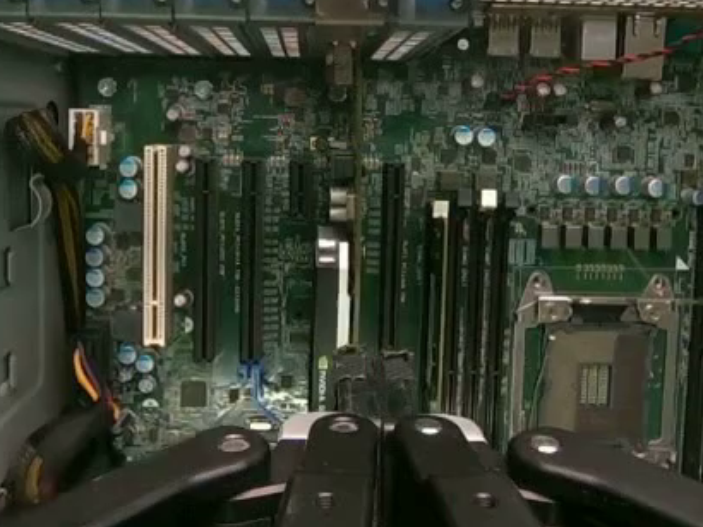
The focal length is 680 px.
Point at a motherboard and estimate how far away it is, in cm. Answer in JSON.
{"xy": [453, 230], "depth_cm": 29.4}
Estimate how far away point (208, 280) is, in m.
0.29
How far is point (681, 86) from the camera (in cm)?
30.0
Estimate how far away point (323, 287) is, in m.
0.23
